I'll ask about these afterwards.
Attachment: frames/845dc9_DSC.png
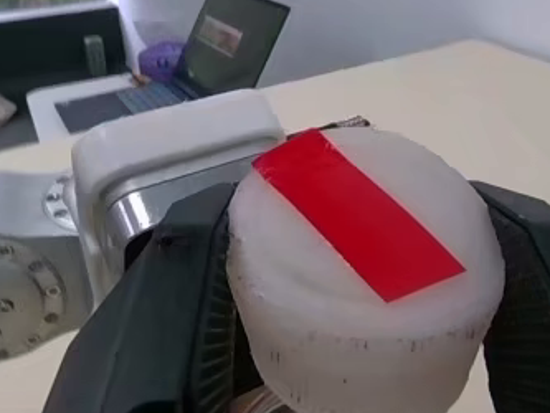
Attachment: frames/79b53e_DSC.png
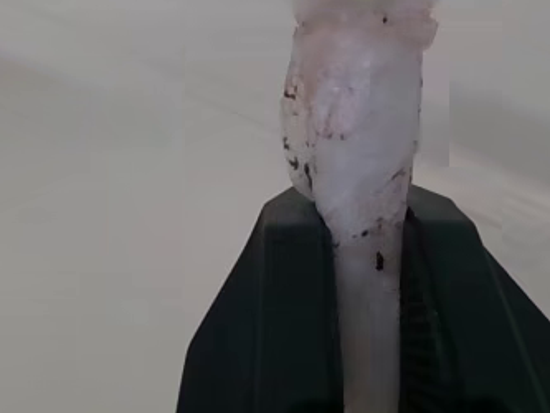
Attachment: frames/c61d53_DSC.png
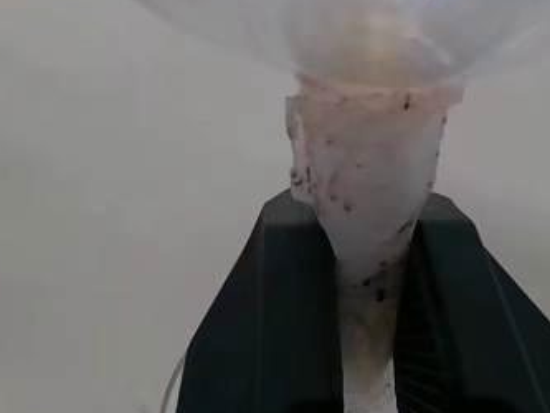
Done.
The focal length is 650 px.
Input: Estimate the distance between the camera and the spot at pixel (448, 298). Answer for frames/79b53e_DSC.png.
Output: 6.8 centimetres
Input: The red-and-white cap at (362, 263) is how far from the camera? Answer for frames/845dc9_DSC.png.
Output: 7.7 centimetres
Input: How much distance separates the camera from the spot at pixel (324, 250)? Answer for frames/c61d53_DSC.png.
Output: 7.3 centimetres
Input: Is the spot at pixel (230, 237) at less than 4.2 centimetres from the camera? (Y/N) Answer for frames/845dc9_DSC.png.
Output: N
